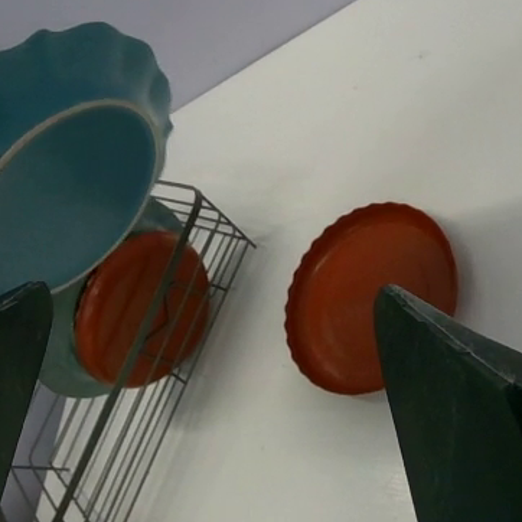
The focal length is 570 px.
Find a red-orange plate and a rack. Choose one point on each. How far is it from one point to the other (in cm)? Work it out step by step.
Red-orange plate: at (384, 244), depth ~ 50.7 cm
Rack: at (85, 514), depth ~ 65.4 cm
Gap across the image ~ 44.3 cm
Depth gap = 65.4 - 50.7 = 14.7 cm
Total distance = sqrt(gap across the image**2 + depth gap**2) = sqrt(44.3**2 + 14.7**2) = 46.7 cm
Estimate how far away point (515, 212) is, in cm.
43.0
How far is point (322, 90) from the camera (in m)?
0.678
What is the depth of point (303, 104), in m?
0.693
